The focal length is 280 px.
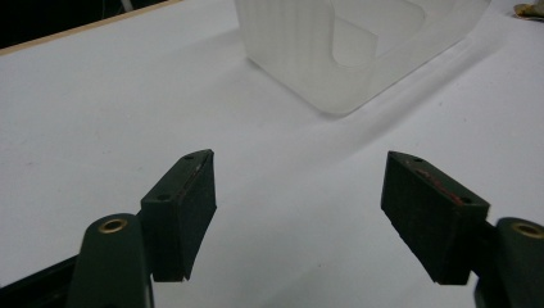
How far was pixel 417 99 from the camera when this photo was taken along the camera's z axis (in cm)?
23.5

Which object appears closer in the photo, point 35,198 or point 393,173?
point 393,173

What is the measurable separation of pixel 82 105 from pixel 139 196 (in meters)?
0.119

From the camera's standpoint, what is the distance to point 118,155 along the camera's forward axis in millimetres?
206

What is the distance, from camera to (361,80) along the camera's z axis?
193 mm

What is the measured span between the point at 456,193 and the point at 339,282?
9.5cm

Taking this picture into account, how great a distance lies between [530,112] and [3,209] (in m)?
0.391

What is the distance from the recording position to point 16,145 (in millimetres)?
214

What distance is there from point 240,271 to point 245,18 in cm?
19.4

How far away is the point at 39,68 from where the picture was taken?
0.277m

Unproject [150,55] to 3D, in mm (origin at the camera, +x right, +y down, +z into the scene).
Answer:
(-126, -102, 287)

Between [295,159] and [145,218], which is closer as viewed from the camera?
[145,218]

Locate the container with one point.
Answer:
[334, 58]

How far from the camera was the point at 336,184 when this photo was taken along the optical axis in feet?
0.607

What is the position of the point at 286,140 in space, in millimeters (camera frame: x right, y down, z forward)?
(11, -10, 210)

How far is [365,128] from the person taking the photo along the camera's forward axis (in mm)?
215

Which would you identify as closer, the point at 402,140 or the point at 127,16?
the point at 402,140

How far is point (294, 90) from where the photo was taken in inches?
9.29
